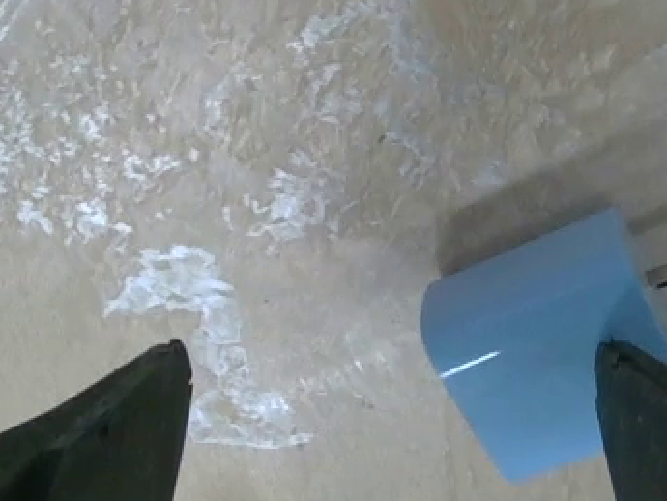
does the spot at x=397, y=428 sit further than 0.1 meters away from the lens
Yes.

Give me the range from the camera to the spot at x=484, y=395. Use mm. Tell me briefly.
In camera coordinates, the spot at x=484, y=395 has a depth of 156 millimeters.

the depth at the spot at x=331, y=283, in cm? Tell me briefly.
In camera coordinates, the spot at x=331, y=283 has a depth of 18.7 centimeters.

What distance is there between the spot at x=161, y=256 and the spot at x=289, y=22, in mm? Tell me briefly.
The straight-line distance between the spot at x=161, y=256 and the spot at x=289, y=22 is 63 millimeters.

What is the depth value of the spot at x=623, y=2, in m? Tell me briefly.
The camera is separated from the spot at x=623, y=2 by 0.147 meters.

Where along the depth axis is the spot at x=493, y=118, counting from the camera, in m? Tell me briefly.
Looking through the camera, the spot at x=493, y=118 is about 0.162 meters away.

